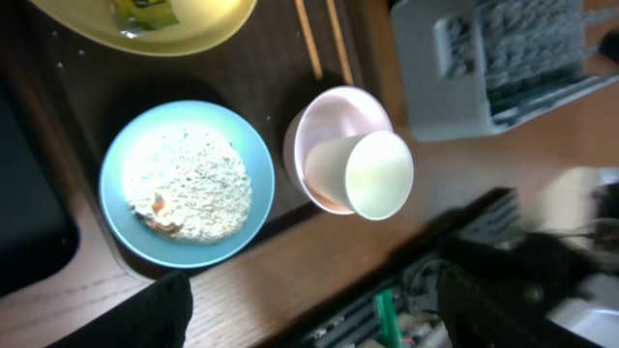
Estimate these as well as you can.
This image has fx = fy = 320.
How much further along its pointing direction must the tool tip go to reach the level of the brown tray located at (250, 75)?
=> Roughly 22.7 centimetres ahead of the tips.
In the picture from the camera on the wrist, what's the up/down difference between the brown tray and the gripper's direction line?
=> Move 2.7 centimetres up.
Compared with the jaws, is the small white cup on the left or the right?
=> right
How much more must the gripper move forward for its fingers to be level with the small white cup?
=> 15.8 centimetres in the pointing direction.
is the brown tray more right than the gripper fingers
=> no
